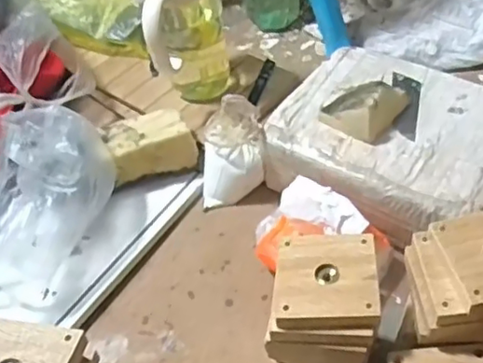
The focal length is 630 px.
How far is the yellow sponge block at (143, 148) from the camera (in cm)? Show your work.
Opposite edges: (112, 156), (192, 134)
True size: about 10.3 cm
Size in pixels = sqrt((192 - 112)^2 + (156 - 134)^2) = 83 px
Depth = focal length * true size / size in pixels = 630 * 10.3 / 83 = 78.2 cm
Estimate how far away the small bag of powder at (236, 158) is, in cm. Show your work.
Opposite edges: (232, 94), (234, 204)
True size: about 13.3 cm
Size in pixels = sqrt((234 - 232)^2 + (204 - 94)^2) = 110 px
Depth = focal length * true size / size in pixels = 630 * 13.3 / 110 = 76.2 cm
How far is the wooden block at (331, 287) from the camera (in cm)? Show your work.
Opposite edges: (273, 282), (379, 281)
True size: about 8.6 cm
Size in pixels = sqrt((379 - 273)^2 + (282 - 281)^2) = 106 px
Depth = focal length * true size / size in pixels = 630 * 8.6 / 106 = 51.1 cm
